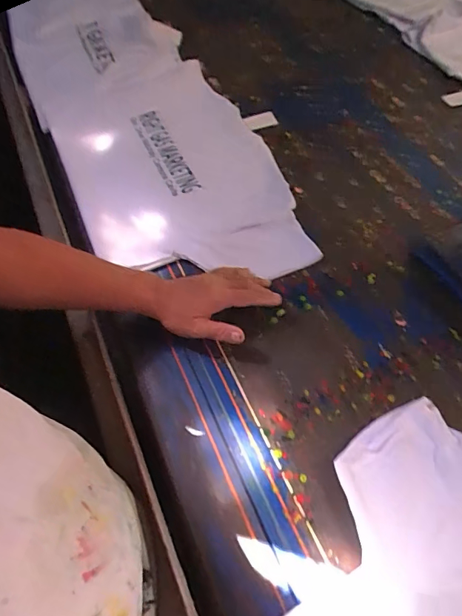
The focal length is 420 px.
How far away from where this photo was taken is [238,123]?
84.2 cm

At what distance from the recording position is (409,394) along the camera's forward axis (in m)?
0.560

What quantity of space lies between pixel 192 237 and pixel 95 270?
0.657 feet

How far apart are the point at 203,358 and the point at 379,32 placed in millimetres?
905

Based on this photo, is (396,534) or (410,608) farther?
(396,534)

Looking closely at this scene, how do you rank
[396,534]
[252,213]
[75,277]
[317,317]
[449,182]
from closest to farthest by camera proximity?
[396,534]
[75,277]
[317,317]
[252,213]
[449,182]

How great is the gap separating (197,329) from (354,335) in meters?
0.230

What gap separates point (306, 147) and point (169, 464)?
0.620 m

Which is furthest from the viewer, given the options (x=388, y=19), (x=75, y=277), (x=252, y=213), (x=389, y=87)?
(x=388, y=19)

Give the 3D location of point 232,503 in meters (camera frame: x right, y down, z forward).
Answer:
(0.002, 0.230, 0.497)

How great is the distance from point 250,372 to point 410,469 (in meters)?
0.228

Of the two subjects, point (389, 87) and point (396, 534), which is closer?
point (396, 534)

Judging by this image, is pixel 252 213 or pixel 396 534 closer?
pixel 396 534

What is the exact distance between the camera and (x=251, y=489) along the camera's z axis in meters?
0.504

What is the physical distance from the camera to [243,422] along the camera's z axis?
546mm

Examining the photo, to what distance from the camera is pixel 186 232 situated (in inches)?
27.55

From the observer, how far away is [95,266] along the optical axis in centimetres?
54.7

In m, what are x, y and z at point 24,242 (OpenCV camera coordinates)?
(-0.246, -0.078, 0.501)

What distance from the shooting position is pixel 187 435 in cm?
54.4

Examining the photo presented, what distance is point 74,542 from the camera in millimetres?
353

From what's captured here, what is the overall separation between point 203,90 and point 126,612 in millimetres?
902

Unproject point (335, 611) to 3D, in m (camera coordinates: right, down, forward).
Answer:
(0.107, 0.310, 0.431)

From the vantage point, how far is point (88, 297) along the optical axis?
54.1cm
